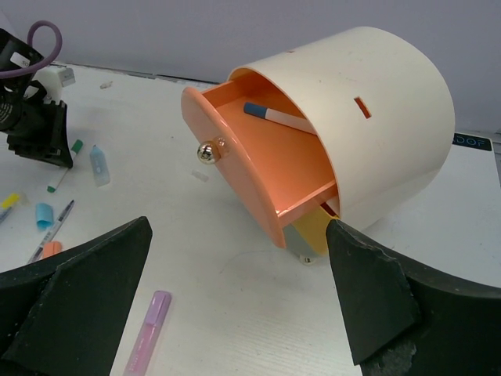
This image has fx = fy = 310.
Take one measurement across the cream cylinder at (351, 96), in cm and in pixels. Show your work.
True size ≈ 20.8 cm
Endpoints: (310, 44), (423, 187)
Size in the image = √((423 - 310)² + (187 - 44)²) = 182 px
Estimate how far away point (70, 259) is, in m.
0.09
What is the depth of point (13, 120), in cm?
42.4
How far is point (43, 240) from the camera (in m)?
0.48
